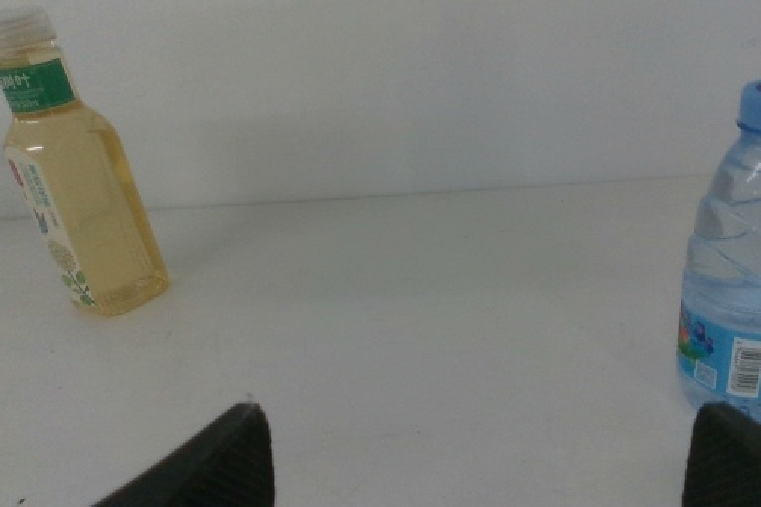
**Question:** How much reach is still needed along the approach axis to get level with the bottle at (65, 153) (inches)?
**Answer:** Close to 13.2 inches.

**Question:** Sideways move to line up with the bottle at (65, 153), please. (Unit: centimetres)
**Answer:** It's 24.8 centimetres to the left.

